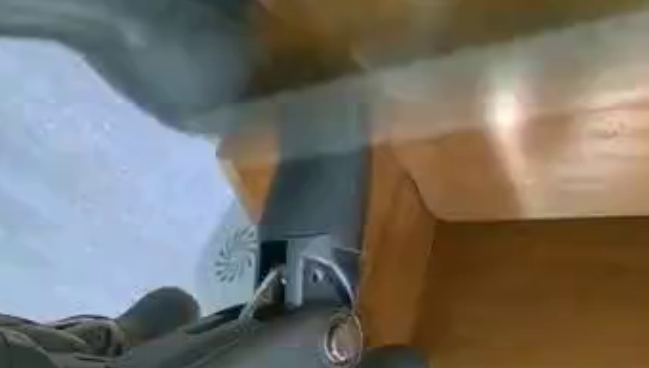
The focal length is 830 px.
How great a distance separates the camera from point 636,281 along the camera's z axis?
0.575 ft

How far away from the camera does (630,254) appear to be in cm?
17.9

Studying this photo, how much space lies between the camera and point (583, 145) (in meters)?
0.175

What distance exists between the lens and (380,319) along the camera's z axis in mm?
189

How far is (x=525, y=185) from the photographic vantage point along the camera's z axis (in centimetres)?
19.0

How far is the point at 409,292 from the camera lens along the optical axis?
19.8cm

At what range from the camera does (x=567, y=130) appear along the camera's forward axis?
0.173 m

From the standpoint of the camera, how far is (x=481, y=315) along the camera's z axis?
0.620 ft
